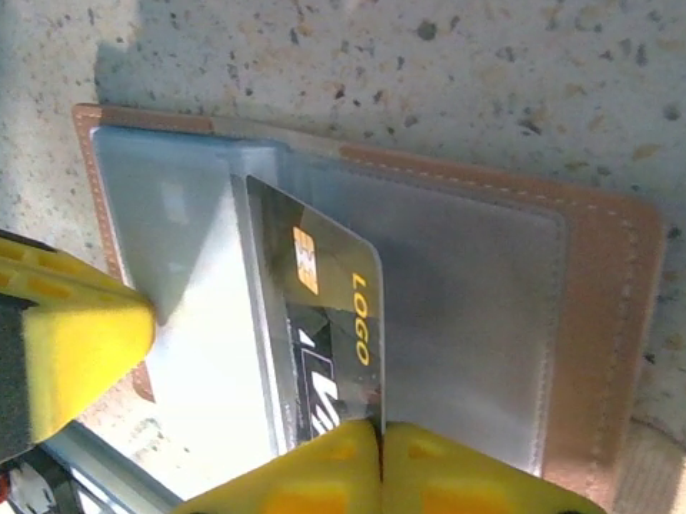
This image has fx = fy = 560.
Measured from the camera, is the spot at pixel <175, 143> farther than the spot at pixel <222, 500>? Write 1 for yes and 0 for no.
1
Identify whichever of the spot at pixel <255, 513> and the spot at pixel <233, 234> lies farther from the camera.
The more distant is the spot at pixel <233, 234>.
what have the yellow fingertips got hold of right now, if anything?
a bank card
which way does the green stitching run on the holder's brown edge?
stitching is pale, not green; runs along the edge
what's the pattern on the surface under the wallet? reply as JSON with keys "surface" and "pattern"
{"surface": "light countertop", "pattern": "speckled"}
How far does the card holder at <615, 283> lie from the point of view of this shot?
Looks like 90mm.
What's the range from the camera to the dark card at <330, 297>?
Maybe 112mm.
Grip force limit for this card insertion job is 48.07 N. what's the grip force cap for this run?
48.07 N
